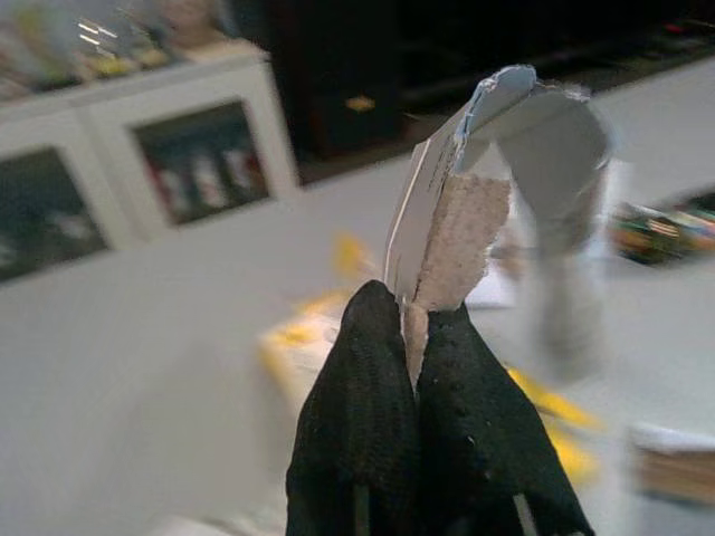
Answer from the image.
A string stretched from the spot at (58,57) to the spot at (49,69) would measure 3cm.
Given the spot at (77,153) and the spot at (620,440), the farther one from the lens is the spot at (77,153).
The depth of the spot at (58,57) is 99cm.
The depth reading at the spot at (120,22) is 102cm.
